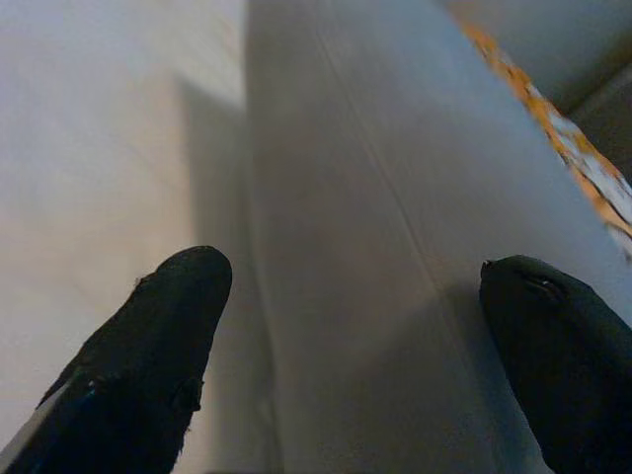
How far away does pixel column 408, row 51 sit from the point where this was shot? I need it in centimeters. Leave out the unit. 17.4
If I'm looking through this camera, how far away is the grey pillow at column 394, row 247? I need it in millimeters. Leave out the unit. 115
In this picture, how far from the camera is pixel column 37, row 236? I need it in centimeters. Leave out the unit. 21.0
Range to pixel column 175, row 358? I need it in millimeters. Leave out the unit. 68
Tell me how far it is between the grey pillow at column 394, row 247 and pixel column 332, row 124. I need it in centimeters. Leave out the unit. 6.5
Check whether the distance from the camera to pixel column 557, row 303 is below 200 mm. Yes.
